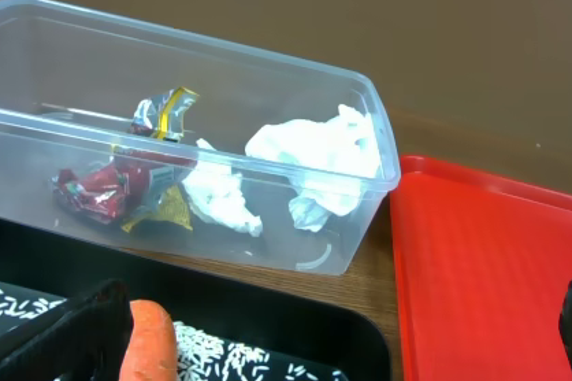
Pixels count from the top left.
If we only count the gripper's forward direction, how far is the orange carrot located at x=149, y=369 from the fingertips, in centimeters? 7.0
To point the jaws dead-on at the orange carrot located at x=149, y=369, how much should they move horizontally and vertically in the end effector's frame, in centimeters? left by 9.4 / down by 11.5
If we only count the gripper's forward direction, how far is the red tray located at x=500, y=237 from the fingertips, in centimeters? 27.8
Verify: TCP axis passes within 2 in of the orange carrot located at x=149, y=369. no
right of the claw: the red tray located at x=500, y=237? yes
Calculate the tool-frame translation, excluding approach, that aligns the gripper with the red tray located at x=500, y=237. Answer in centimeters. right by 14.6 / down by 19.8
